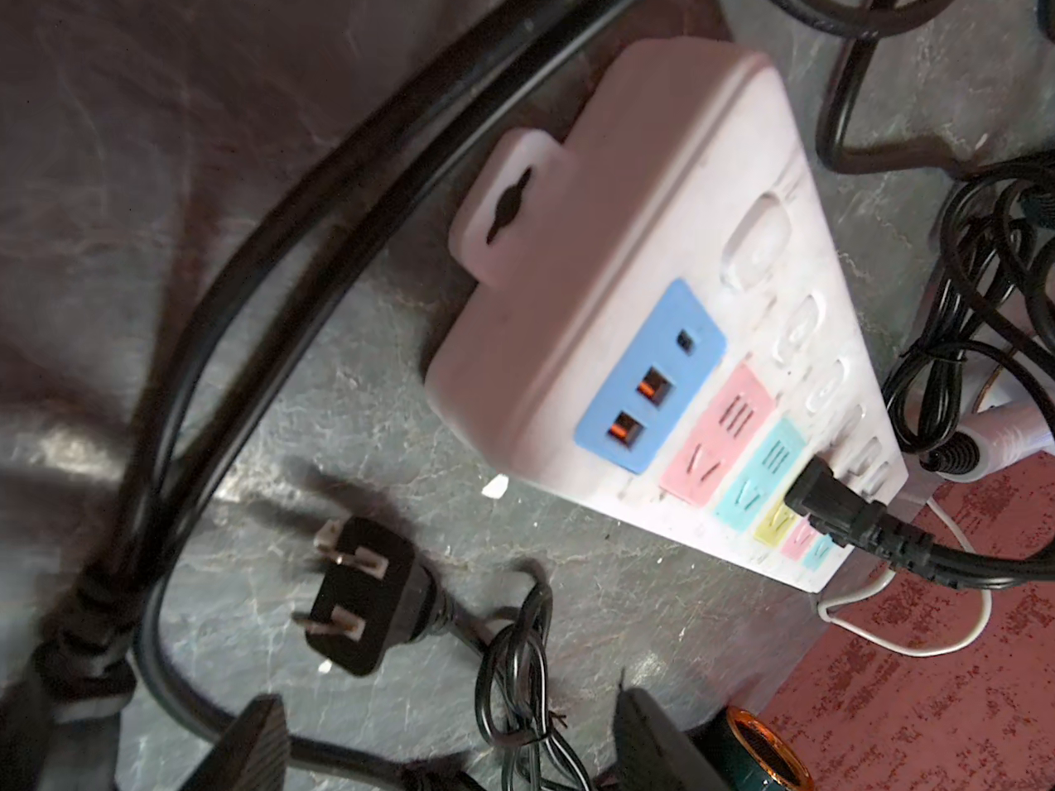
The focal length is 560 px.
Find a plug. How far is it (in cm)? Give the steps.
Location: (382, 602)
Edge pixels: (303, 630), (416, 553)
Size in pixels = √((416 − 303)² + (630 − 553)²) = 137 px
Real size ≈ 2.8 cm
Distance from the camera = focal length × real size ÷ size in pixels = 560 × 2.8 ÷ 137 = 11.4 cm
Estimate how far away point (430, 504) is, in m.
0.140
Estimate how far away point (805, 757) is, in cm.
61.3
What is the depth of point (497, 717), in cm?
20.3
